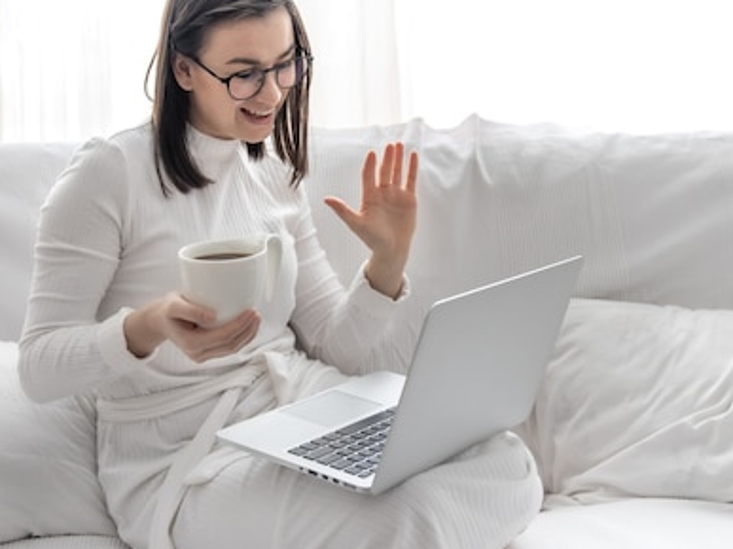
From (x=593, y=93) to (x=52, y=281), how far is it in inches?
50.0

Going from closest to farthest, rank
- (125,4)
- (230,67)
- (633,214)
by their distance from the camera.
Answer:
(230,67) → (633,214) → (125,4)

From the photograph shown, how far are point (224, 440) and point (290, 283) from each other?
32 cm

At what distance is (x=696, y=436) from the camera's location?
1.60 meters

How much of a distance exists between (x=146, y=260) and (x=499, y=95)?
1026mm

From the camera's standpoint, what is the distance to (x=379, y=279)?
5.28 feet

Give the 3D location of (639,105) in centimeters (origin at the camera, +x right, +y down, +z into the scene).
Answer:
(54, -34, 226)

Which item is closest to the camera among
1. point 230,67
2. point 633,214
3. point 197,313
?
point 197,313

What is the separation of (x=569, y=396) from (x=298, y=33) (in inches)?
26.5

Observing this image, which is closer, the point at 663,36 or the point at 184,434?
the point at 184,434

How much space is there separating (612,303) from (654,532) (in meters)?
0.46

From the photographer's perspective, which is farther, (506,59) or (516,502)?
(506,59)

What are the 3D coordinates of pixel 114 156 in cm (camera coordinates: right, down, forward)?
(-32, -15, 144)

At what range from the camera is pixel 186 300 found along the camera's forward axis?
119 cm

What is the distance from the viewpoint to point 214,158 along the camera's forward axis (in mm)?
1546

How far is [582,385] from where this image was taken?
67.3 inches

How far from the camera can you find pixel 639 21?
2243 mm

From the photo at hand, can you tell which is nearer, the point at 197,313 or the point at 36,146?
the point at 197,313

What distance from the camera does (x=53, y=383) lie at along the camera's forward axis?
54.4 inches

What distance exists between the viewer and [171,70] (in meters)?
1.49

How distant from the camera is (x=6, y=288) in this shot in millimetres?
1737

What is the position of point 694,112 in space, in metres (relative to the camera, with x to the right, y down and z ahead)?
(0.66, -0.32, 2.27)

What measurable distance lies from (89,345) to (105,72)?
39.8 inches
